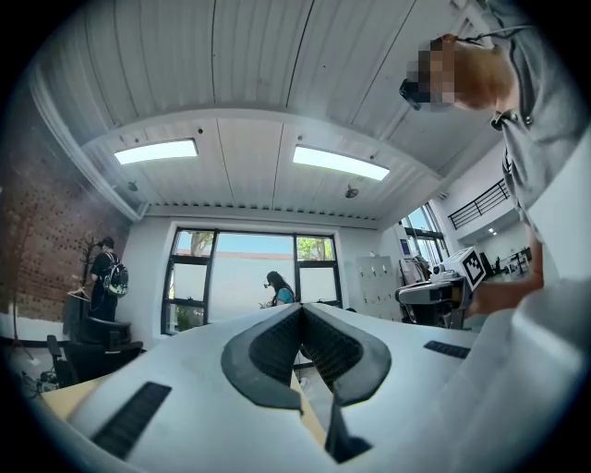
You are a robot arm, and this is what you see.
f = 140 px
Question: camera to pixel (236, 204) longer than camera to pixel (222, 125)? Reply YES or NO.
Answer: YES.

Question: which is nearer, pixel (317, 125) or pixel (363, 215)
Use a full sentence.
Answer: Looking at pixel (317, 125) and pixel (363, 215), what sits nearer the lens is pixel (317, 125).

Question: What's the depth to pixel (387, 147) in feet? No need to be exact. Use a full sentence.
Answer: Seen from the camera, pixel (387, 147) lies at a depth of 4 feet.

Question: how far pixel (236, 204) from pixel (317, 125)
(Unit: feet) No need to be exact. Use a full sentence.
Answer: The direct distance between pixel (236, 204) and pixel (317, 125) works out to 7 feet.

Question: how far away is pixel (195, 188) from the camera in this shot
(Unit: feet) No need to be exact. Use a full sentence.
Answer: The camera sees pixel (195, 188) at a depth of 7 feet.

